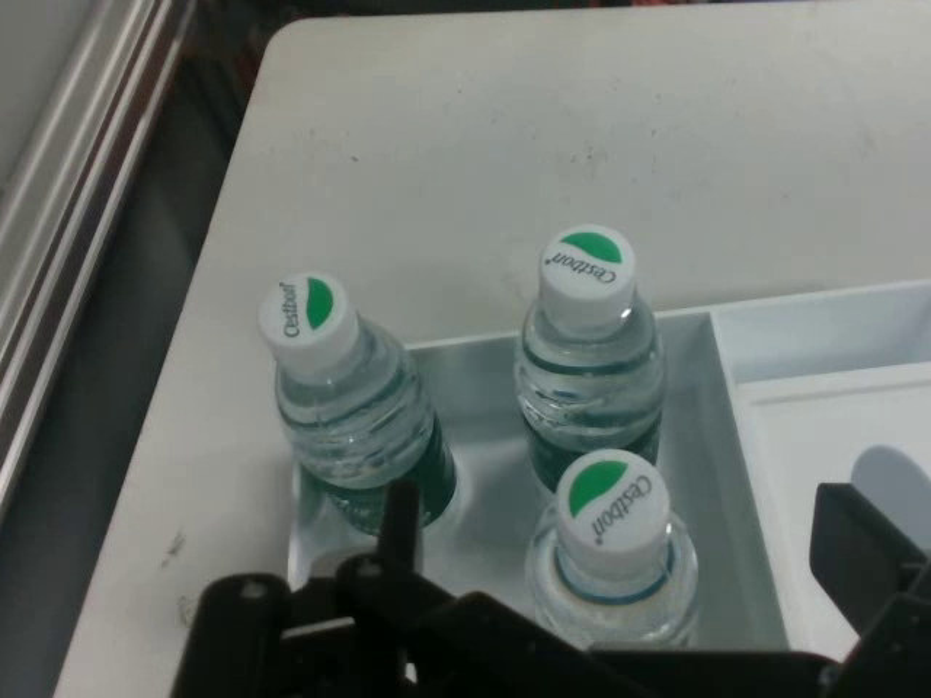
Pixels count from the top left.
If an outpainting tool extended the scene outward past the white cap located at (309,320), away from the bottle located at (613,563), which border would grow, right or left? Left.
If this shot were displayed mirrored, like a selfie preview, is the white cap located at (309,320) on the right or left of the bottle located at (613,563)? Right.
